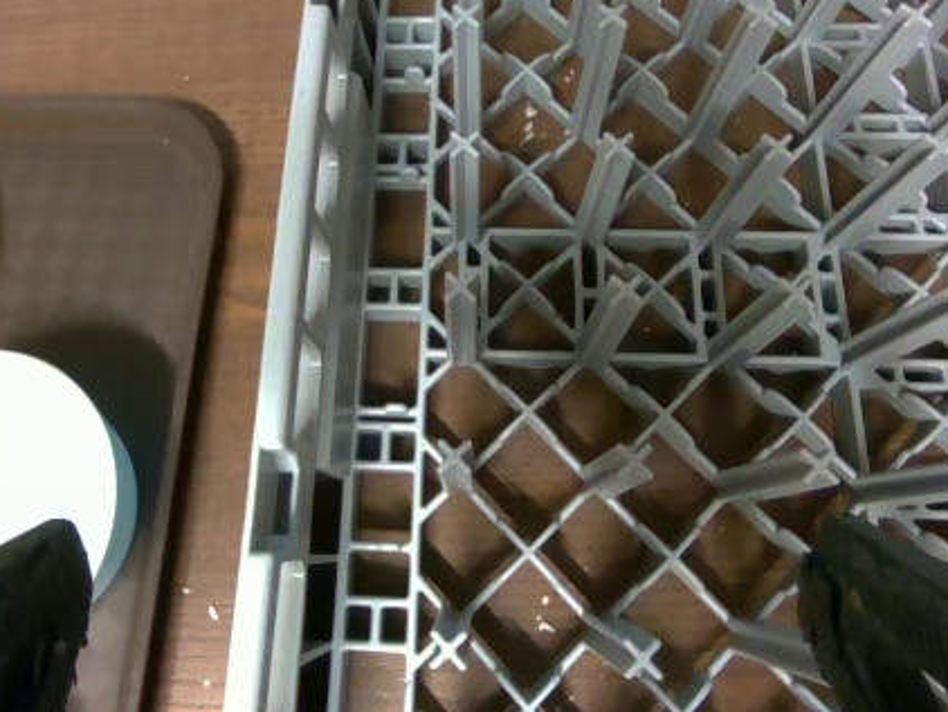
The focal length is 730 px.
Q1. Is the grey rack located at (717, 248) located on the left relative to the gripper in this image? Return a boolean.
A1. False

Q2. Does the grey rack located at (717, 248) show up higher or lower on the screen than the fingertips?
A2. Higher

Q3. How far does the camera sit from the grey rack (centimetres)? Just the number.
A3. 31.0

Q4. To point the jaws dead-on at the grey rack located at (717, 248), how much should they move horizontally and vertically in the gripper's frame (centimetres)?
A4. right 12.0, down 3.2

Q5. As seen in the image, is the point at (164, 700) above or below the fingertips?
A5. Below

